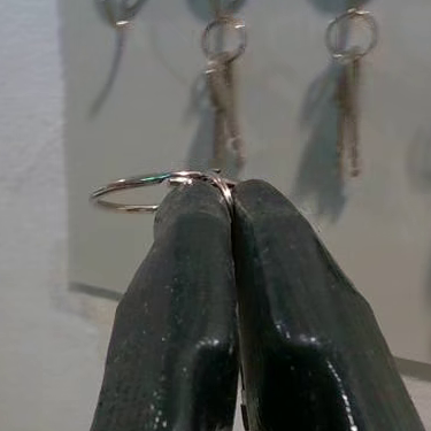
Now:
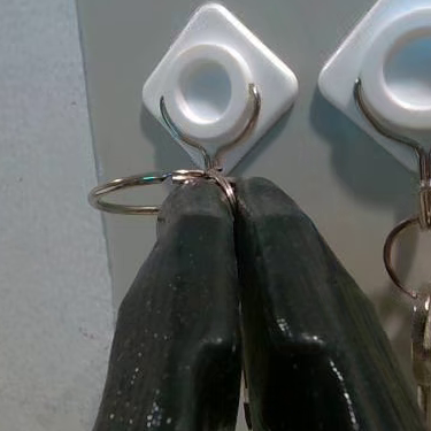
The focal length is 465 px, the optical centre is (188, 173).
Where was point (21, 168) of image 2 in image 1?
[8, 14]
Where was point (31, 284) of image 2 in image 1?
[11, 97]
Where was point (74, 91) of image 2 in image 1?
out of view
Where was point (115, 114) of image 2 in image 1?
out of view
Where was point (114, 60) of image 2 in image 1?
out of view
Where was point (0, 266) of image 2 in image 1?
out of view
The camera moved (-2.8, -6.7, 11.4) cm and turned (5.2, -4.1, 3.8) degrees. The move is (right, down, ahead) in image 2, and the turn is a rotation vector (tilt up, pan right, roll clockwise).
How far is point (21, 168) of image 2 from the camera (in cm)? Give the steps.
Same point in image 1: (8, 14)
Lens distortion: small
Without the rotation = (8, 14) rotated by (-5.2, 4.1, -3.8) degrees = (41, 74)
Parallax in y = 74 - 168 = -94 px
Pixels from centre = 74 - 173 = -99 px
Depth = (focal length · move down - pixels from centre · move ahead) / parallax = (465 · (-6.7) - (-99) · 11.4) / (-94) = (-3115.5 - (-1128.6)) / (-94) = -1986.9 / (-94) = 21.1 cm
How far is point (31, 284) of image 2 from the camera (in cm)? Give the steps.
Same point in image 1: (11, 97)
Lens distortion: small
Without the rotation = (11, 97) rotated by (-5.2, 4.1, -3.8) degrees = (47, 151)
Parallax in y = 151 - 284 = -133 px
Pixels from centre = 151 - 173 = -22 px
Depth = (focal length · move down - pixels from centre · move ahead) / parallax = (465 · (-6.7) - (-22) · 11.4) / (-133) = (-3115.5 - (-250.8)) / (-133) = -2864.7 / (-133) = 21.5 cm
